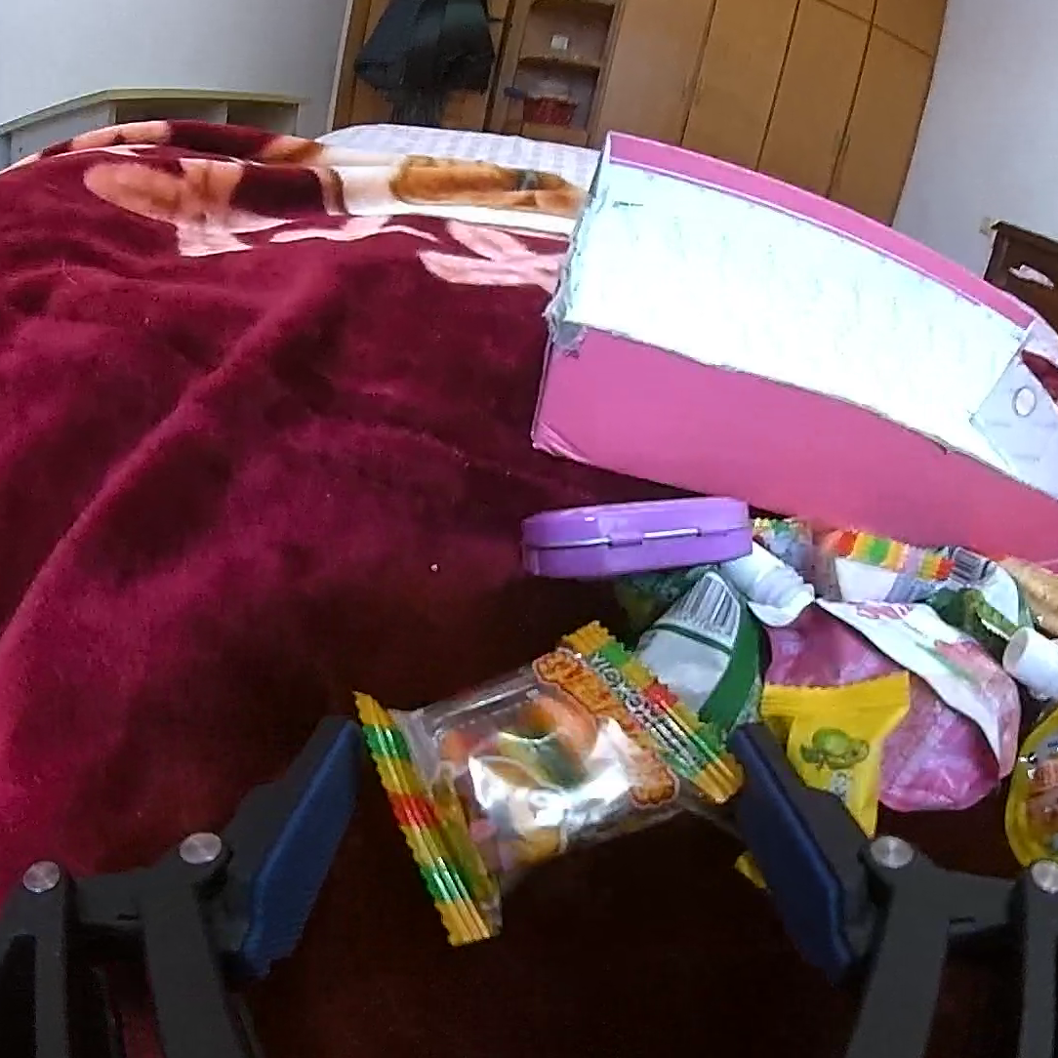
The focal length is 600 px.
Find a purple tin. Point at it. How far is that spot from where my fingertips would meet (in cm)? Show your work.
Where the fingertips would meet: at (538, 726), depth ≈ 13.1 cm
Purple tin: at (605, 541), depth ≈ 13.5 cm
Ahead = object depth - fingertip depth = 13.5 - 13.1 = 0.4 cm
Right of the fingertips ≈ 1.5 cm
Down from the fingertips ≈ -4.1 cm
Straight-line distance = √(ahead² + right² + down²) = √(0.4² + 1.5² + (-4.1)²) = 4.4 cm
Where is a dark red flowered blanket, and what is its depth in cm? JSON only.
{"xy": [161, 452], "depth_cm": 13.8}
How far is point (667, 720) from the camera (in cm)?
11.1
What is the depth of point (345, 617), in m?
0.14
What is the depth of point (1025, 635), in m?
0.13
